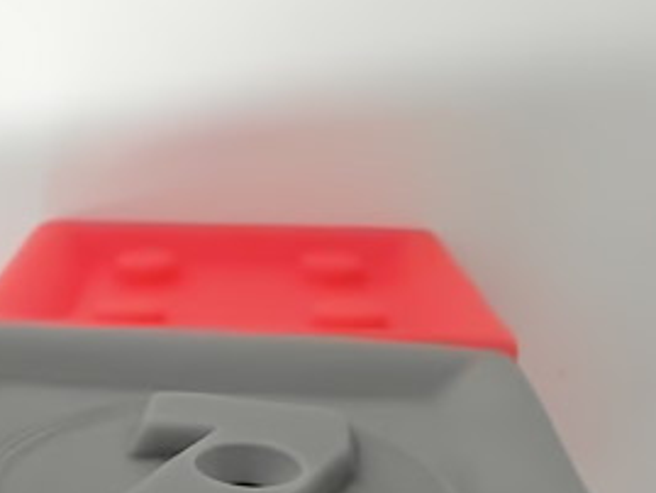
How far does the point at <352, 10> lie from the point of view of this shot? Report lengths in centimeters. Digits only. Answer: 16.2
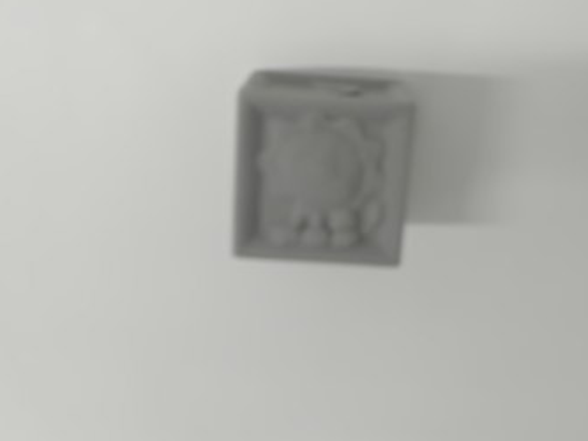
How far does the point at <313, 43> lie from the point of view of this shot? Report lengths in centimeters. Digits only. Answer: 31.6
